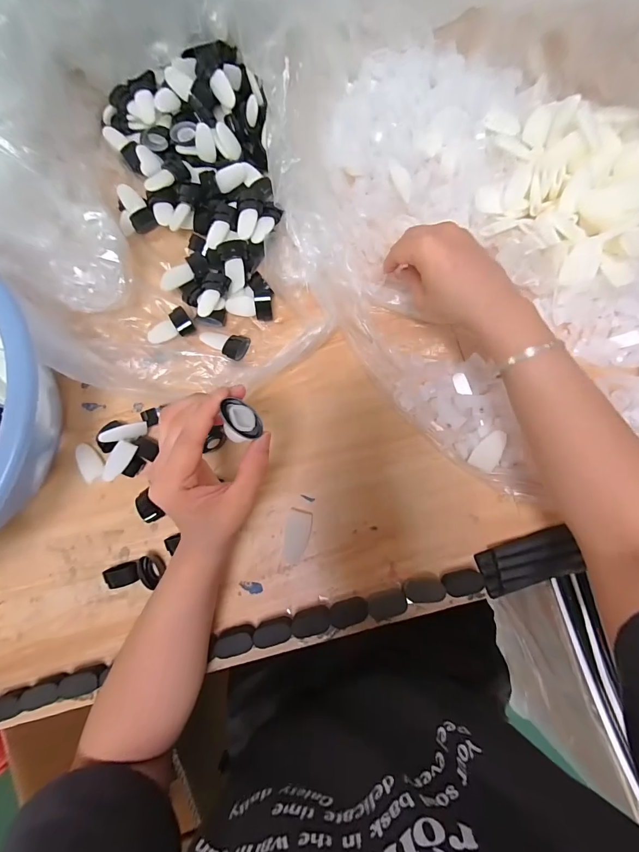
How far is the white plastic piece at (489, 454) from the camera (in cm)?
34.2
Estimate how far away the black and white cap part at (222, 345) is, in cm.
38.2
